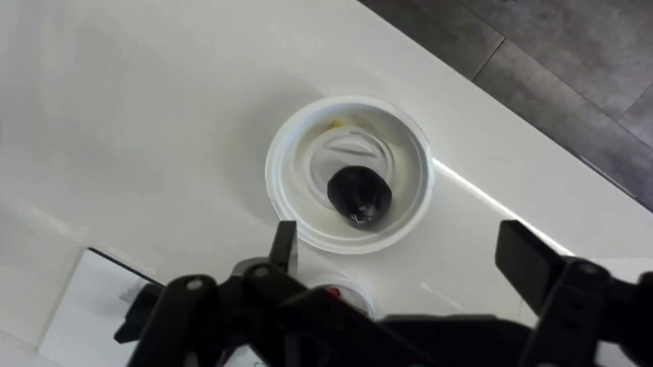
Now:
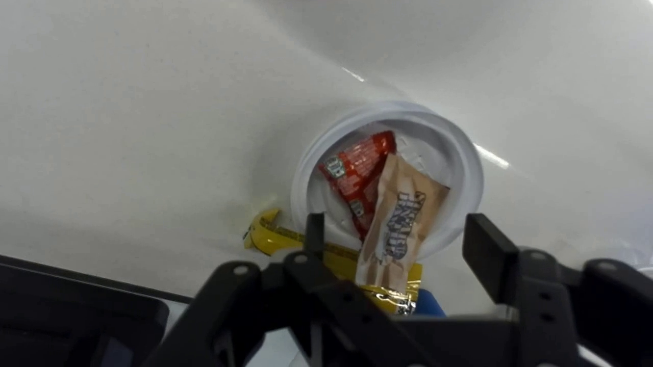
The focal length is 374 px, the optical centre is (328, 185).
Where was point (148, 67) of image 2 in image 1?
[257, 250]
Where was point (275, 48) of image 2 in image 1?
[300, 250]
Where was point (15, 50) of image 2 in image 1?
[219, 241]
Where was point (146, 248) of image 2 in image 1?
hidden
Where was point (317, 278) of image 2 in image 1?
on the gripper
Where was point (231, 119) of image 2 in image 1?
hidden
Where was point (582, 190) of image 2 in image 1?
hidden
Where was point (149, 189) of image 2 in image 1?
hidden
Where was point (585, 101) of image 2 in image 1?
[444, 285]
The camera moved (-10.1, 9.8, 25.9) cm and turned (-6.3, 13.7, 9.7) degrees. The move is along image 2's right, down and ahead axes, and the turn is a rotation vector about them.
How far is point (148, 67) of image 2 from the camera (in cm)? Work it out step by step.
In image 1: (257, 250)
Lens distortion: small
With the camera's turn undone = (257, 250) rotated by (6.3, -13.7, -9.7) degrees = (170, 231)
Disparity in y = 231 - 67 = 164 px
Pixels from centre = 231 - 185 = 46 px
Depth = (focal length · move down - pixels from centre · move ahead) / disparity = (374 · 9.8 - 46 · 25.9) / 164 = (3665.2 - 1191.4) / 164 = 2473.8 / 164 = 15.1 cm
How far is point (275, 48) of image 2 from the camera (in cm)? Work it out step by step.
In image 1: (300, 250)
Lens distortion: small
With the camera's turn undone = (300, 250) rotated by (6.3, -13.7, -9.7) degrees = (217, 222)
Disparity in y = 222 - 48 = 174 px
Pixels from centre = 222 - 185 = 37 px
Depth = (focal length · move down - pixels from centre · move ahead) / disparity = (374 · 9.8 - 37 · 25.9) / 174 = (3665.2 - 958.3) / 174 = 2706.9 / 174 = 15.6 cm
